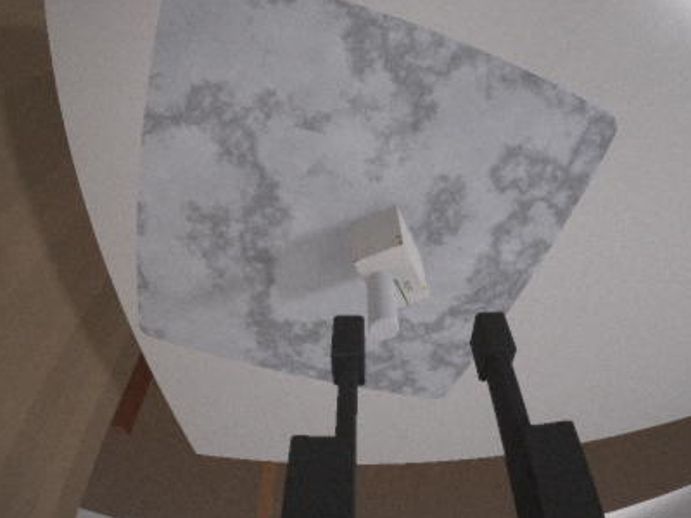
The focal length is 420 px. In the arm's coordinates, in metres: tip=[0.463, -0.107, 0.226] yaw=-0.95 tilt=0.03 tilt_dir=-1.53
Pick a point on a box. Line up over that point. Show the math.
Box: at (389, 254)
Where the gripper would land: (382, 125)
Error right in the image ~ 0.002 m
Error up in the image ~ -0.083 m
Image right, in the arm's axes = (cos(yaw), sin(yaw)) = (cos(-0.95), sin(-0.95)) = (0.582, -0.813)
Image up, in the arm's axes = (-sin(yaw), cos(yaw)) = (0.813, 0.582)
Move = error right * image right + error up * image up = 0.002 * (0.582, -0.813) + (-0.083) * (0.813, 0.582) = (-0.066, -0.050) m
Goal = tip + move = (0.463, -0.107) + (-0.066, -0.050) = (0.397, -0.157) m
Distance to move = sqrt((-0.066)**2 + (-0.050)**2) = 0.083 m
Lined up before the move (within 0.02 m)? 0.083 >= 0.02, so no
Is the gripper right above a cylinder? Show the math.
Cylinder: at (382, 306)
Where the gripper would land: (382, 125)
Error right in the image ~ -0.005 m
Error up in the image ~ -0.097 m
Image right, in the arm's axes = (cos(yaw), sin(yaw)) = (cos(-0.95), sin(-0.95)) = (0.582, -0.813)
Image up, in the arm's axes = (-sin(yaw), cos(yaw)) = (0.813, 0.582)
Move = error right * image right + error up * image up = -0.005 * (0.582, -0.813) + (-0.097) * (0.813, 0.582) = (-0.082, -0.052) m
Goal = tip + move = (0.463, -0.107) + (-0.082, -0.052) = (0.381, -0.159) m
Distance to move = sqrt((-0.082)**2 + (-0.052)**2) = 0.097 m
Lined up (within 0.02 m)? 0.097 >= 0.02, so no
